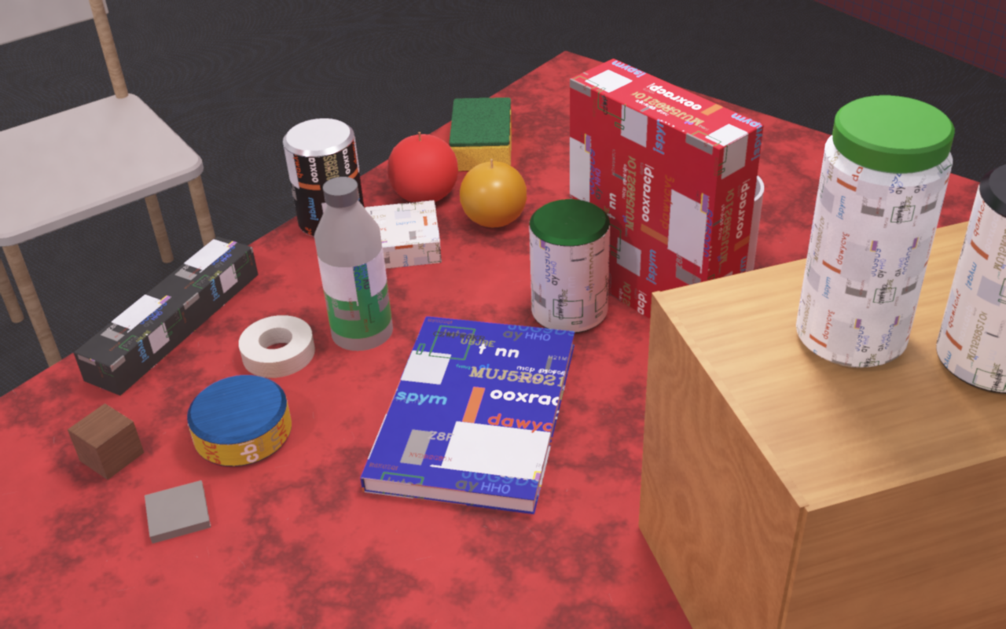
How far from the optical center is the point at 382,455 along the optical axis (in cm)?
92.9

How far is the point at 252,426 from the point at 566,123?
624mm

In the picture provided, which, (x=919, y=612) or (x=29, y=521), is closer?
(x=919, y=612)

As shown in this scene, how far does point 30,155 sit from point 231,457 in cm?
166.2

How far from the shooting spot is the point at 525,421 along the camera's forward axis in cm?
95.5

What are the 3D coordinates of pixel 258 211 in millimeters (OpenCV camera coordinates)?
(-652, -273, 2980)

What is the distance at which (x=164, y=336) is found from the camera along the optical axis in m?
1.056

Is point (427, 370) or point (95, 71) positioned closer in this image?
point (427, 370)

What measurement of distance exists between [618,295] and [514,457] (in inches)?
9.80

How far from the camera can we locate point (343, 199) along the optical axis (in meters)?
0.972

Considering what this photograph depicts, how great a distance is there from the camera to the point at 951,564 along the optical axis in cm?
66.5

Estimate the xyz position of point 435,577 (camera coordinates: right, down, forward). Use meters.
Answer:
(-0.051, 0.200, 0.852)

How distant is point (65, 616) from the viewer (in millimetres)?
836

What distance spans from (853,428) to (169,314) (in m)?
0.668

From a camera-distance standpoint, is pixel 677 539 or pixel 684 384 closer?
pixel 684 384

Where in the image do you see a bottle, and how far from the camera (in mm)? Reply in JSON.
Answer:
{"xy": [352, 269], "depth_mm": 1001}

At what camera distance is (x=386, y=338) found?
3.509 ft

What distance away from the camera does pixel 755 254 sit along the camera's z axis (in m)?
1.157

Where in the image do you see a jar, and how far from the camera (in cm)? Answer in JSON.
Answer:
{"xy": [873, 229], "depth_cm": 60.4}
